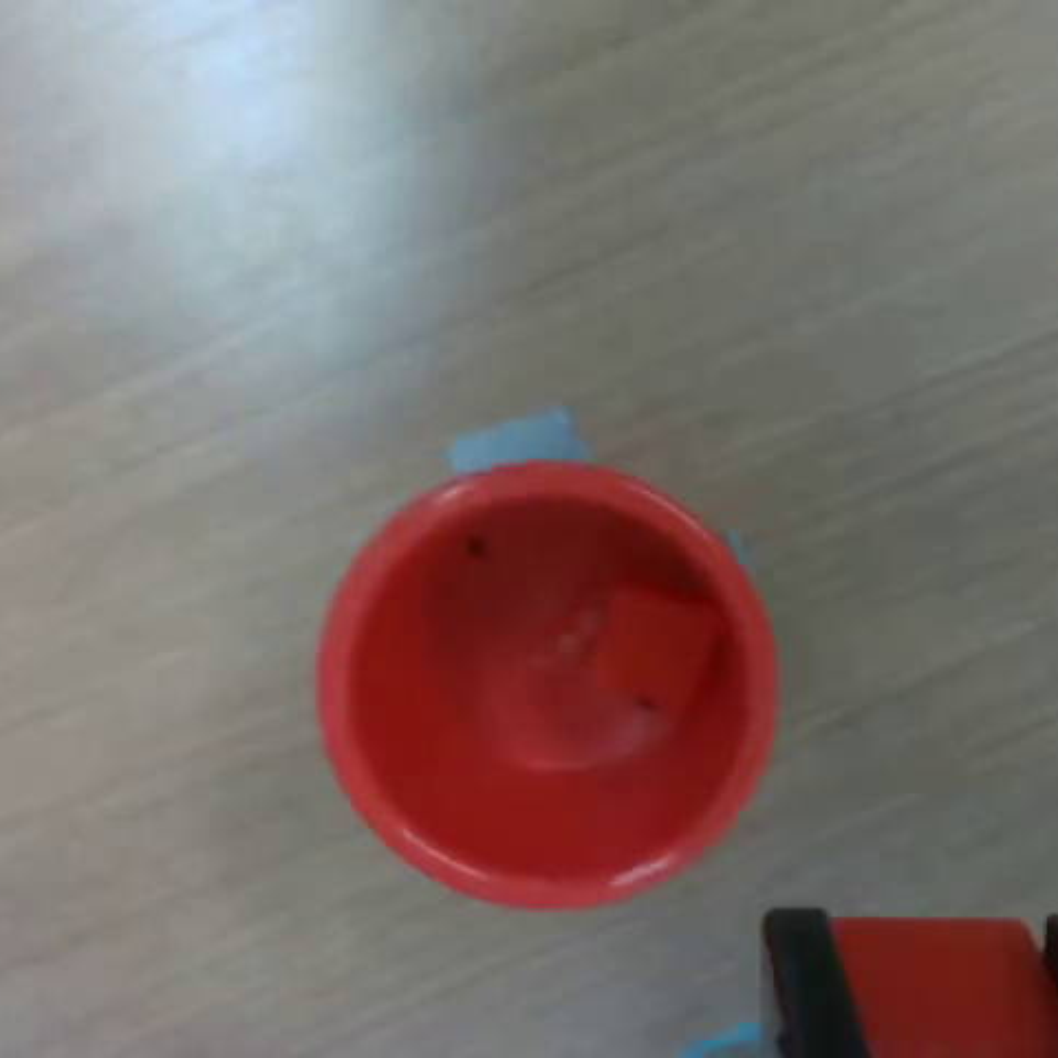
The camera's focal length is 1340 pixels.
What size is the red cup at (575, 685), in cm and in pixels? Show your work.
Physical size ~ 9.4 cm
Edge pixels: (320, 685), (776, 685)
Size in pixels = 776 - 320 = 456 px
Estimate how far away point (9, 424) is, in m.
0.339
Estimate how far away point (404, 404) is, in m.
0.342
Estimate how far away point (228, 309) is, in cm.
33.7
